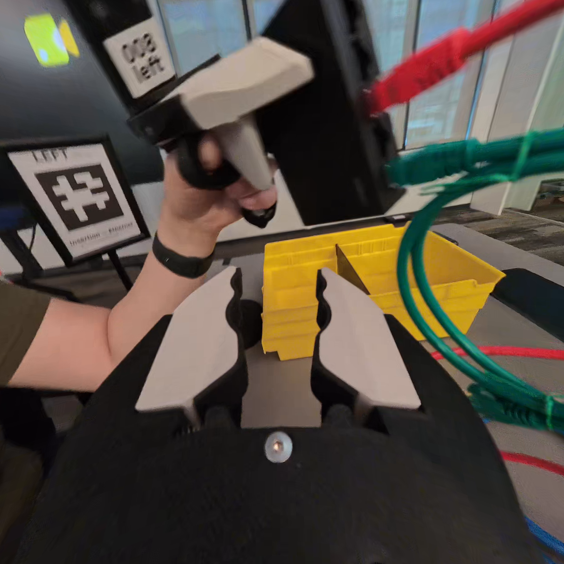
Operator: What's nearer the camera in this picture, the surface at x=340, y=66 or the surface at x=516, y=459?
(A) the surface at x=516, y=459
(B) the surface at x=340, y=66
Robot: (B)
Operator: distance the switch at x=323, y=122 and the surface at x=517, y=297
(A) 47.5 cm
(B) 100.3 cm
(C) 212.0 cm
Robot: (A)
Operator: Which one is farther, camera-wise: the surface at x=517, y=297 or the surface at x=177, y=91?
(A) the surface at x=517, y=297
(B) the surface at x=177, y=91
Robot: (A)
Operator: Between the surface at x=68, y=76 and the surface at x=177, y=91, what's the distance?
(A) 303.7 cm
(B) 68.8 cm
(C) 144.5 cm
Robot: (C)
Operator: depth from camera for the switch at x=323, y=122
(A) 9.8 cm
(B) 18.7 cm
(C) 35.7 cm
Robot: (A)
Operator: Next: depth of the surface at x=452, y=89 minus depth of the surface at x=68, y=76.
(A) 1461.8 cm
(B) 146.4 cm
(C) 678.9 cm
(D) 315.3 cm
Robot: (B)
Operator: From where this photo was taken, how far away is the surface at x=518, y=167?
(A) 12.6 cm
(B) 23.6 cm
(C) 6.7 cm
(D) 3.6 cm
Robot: (C)
